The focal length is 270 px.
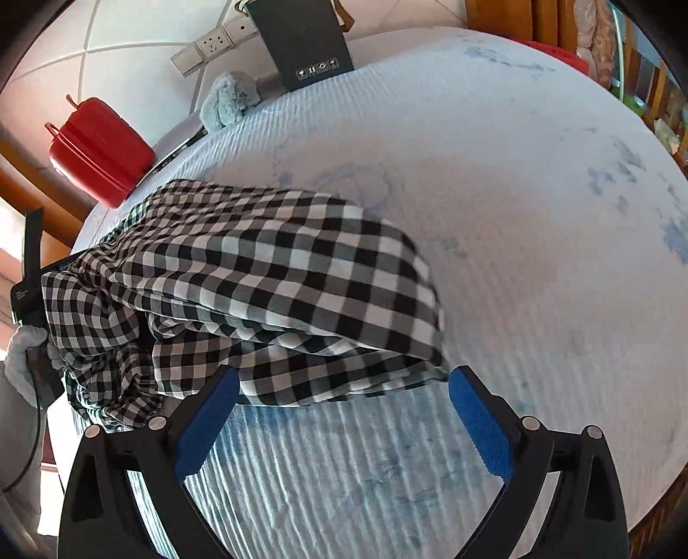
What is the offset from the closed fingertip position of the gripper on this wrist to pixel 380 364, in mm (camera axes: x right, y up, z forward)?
(19, -2, 4)

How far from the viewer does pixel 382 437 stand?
13.7 centimetres

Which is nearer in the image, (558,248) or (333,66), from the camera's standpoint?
(558,248)

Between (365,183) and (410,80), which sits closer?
(365,183)

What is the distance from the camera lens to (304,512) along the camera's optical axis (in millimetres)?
128

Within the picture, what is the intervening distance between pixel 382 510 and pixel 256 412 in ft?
0.35

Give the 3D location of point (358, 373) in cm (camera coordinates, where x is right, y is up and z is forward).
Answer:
(0.9, -4.4, 13.5)

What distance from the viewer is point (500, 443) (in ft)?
0.21

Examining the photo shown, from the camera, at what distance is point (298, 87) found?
327mm

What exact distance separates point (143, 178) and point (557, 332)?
659 mm

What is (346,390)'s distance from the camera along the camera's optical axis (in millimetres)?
134

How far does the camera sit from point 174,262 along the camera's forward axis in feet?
0.48

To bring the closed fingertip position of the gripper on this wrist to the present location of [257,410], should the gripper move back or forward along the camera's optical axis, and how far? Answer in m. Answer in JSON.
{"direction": "forward", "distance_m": 0.035}

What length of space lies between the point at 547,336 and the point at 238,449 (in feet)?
0.73

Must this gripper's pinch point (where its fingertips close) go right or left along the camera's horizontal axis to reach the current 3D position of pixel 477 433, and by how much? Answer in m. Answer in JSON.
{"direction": "right", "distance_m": 0.050}

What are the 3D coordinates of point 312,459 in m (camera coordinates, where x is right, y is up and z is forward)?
(-0.019, -0.106, 0.142)

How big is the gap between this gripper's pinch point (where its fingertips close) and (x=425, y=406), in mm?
56

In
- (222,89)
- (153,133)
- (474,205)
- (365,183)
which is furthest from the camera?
(153,133)

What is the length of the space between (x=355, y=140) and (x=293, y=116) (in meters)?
0.13

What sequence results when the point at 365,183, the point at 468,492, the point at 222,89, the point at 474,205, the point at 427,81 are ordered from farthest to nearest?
1. the point at 222,89
2. the point at 427,81
3. the point at 365,183
4. the point at 474,205
5. the point at 468,492

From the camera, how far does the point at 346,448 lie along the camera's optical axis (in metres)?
0.14

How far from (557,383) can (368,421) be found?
12.1 centimetres

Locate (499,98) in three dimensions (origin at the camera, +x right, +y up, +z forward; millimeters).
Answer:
(189, 231, 212)

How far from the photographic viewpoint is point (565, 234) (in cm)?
14.3

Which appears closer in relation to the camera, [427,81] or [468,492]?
[468,492]

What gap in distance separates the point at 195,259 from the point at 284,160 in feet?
0.54

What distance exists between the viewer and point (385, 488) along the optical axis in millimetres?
124
